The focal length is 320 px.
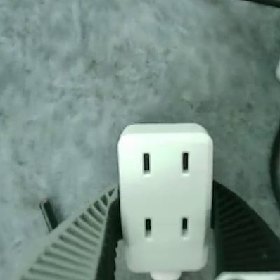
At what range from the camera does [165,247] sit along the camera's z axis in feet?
0.37

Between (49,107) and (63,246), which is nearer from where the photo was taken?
(63,246)

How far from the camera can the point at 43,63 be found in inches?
5.08

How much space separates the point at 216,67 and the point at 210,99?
14 mm

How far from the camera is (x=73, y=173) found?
0.14 meters

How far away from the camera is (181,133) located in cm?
10.2

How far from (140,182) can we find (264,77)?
73 mm

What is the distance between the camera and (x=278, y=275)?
0.08 meters

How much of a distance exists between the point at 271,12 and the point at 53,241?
0.387 feet

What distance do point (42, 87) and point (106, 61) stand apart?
2.8 cm

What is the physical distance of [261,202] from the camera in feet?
0.49

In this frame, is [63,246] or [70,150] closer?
[63,246]

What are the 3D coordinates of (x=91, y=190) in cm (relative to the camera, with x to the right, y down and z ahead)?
(-2.1, 2.2, 14.4)

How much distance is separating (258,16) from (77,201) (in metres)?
0.11

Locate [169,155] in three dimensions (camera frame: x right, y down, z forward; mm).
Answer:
(9, 5, 103)

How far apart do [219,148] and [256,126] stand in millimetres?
19

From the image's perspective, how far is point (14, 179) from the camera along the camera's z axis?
142 mm

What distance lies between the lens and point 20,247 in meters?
0.15

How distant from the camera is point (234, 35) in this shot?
12.9cm

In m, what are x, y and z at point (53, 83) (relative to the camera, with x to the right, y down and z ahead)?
(-0.035, -0.023, 0.131)
